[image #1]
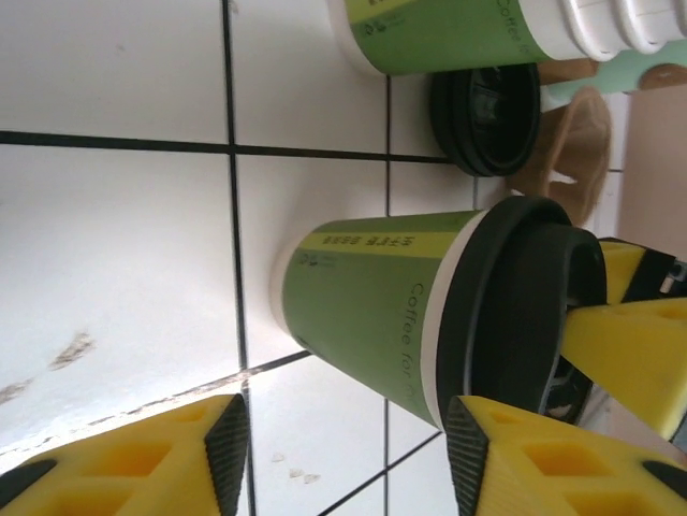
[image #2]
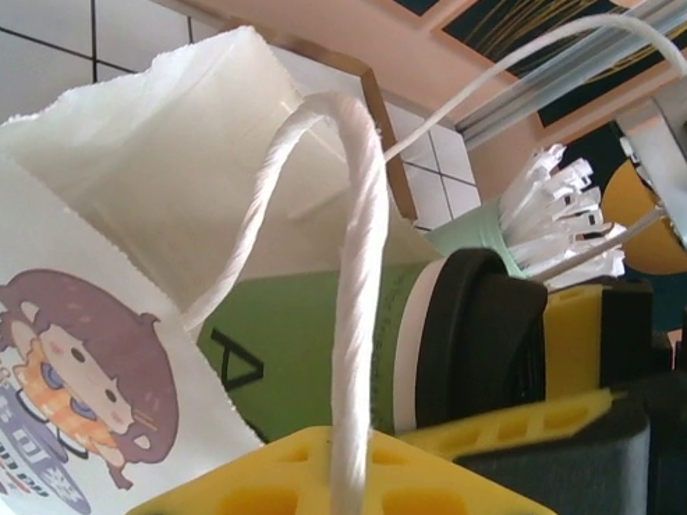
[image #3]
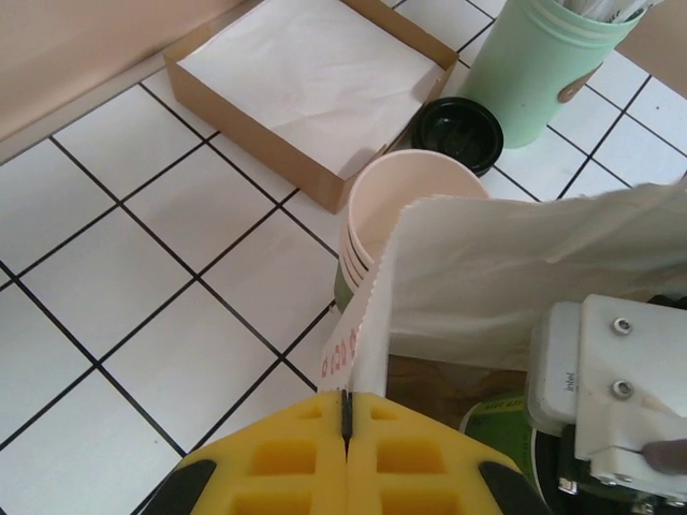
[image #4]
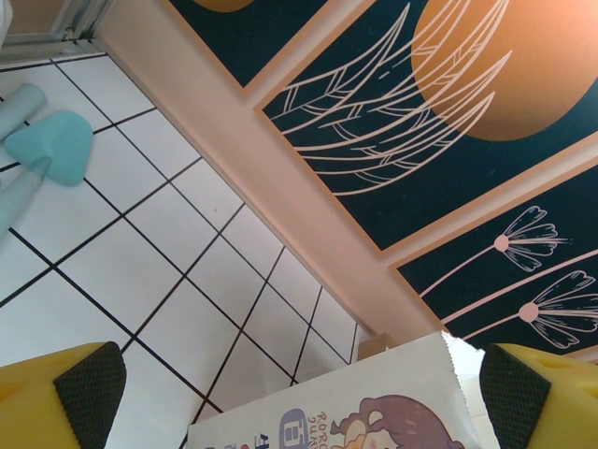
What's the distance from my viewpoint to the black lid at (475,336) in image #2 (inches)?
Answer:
I'd estimate 5.9 inches.
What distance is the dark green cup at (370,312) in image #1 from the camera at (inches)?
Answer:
That's 5.6 inches.
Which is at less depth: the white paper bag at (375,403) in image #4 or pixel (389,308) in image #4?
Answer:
It looks like the white paper bag at (375,403) in image #4 is nearer.
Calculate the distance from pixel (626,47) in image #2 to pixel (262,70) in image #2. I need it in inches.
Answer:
They're about 29.3 inches apart.
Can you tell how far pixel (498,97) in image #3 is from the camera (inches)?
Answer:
Somewhere near 16.6 inches.
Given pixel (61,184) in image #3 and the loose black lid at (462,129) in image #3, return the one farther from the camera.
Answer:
The loose black lid at (462,129) in image #3 is the farther one.
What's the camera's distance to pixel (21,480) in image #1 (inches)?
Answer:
2.4 inches from the camera.
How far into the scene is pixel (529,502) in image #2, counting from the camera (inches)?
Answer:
That's 2.7 inches.
